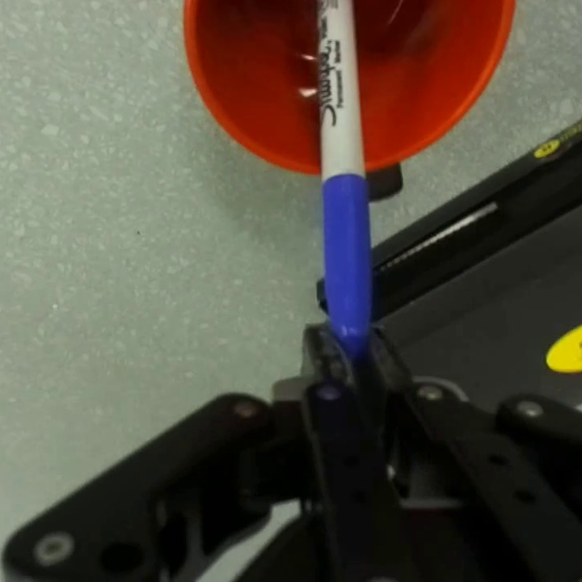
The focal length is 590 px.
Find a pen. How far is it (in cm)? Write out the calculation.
Position in the image: (343, 183)
Edge pixels: (322, 180), (364, 179)
Size in pixels = √((364 − 322)² + (180 − 179)²) = 42 px
Actual size ≈ 1.2 cm
Distance = focal length × actual size ÷ size in pixels = 590 × 1.2 ÷ 42 = 16.9 cm
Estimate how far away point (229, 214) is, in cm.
30.7
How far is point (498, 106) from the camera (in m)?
0.263
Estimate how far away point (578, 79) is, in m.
0.253
